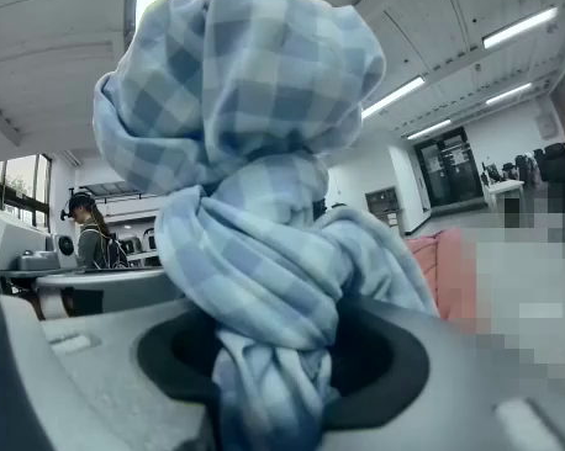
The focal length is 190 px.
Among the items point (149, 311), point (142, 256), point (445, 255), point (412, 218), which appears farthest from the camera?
point (412, 218)

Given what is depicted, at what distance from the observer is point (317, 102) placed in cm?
6.9

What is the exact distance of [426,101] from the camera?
2866 mm

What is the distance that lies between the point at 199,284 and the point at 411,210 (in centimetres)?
542.6

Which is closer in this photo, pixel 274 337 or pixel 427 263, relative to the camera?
pixel 274 337

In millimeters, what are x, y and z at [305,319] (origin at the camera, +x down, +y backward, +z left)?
(34, -64, -8)

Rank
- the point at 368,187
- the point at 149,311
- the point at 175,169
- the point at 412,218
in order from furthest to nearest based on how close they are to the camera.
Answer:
1. the point at 368,187
2. the point at 412,218
3. the point at 175,169
4. the point at 149,311

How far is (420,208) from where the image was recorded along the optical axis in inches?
179.95

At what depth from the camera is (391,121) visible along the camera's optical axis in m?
3.760

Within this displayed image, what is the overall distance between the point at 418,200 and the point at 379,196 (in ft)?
4.128

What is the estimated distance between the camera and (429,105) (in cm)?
302.5

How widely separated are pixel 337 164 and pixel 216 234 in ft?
19.787

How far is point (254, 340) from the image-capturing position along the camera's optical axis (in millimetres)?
63

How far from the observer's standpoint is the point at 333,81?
6.4cm

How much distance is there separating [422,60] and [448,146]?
369.6cm

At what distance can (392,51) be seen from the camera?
1.625 metres

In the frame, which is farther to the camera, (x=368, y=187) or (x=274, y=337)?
(x=368, y=187)

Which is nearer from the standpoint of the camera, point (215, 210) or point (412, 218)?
point (215, 210)

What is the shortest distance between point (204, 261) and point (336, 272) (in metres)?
0.046

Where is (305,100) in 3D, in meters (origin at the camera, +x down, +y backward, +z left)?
(-0.052, -0.067, -0.010)

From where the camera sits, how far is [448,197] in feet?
14.504

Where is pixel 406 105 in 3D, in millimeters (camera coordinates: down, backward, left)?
(-2486, -3030, -2681)

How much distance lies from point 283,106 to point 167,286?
0.420 ft
